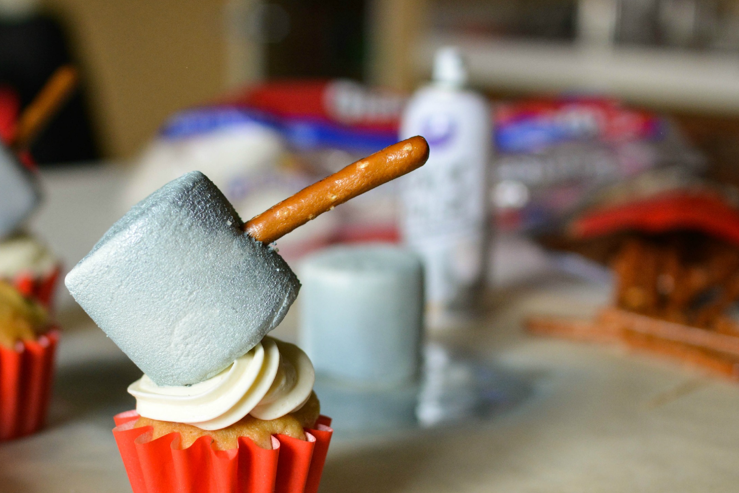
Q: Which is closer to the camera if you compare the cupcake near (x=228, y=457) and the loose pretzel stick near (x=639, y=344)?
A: The cupcake.
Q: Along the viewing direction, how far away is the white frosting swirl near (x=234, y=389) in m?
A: 0.269 m.
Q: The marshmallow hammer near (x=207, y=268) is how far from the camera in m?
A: 0.261 m.
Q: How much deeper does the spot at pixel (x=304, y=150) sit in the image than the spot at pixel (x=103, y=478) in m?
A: 0.224 m.
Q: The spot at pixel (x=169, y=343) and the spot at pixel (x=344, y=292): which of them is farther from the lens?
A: The spot at pixel (x=344, y=292).
